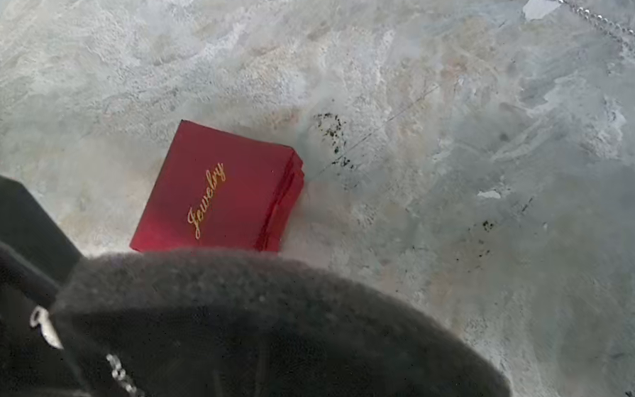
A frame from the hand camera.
| depth to the surface at x=469, y=109 | 298 millimetres |
| depth to the surface at x=440, y=263 | 271 millimetres |
| depth to the surface at x=472, y=283 | 264 millimetres |
| depth to the surface at x=23, y=216 | 119 millimetres |
| depth to the surface at x=540, y=367 | 242 millimetres |
| depth to the surface at x=492, y=58 | 305 millimetres |
| depth to the surface at x=252, y=9 | 370 millimetres |
